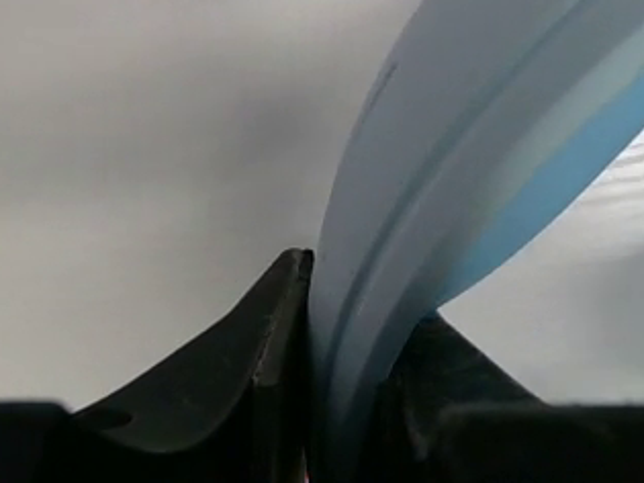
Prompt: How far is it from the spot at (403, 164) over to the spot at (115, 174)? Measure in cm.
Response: 12.6cm

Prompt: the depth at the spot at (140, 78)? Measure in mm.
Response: 190mm

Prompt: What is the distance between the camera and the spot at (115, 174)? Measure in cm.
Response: 20.2cm

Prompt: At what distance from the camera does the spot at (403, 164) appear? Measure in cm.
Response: 9.2cm

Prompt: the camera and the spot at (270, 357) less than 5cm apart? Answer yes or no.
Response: no

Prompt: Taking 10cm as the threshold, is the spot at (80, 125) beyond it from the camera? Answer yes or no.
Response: yes

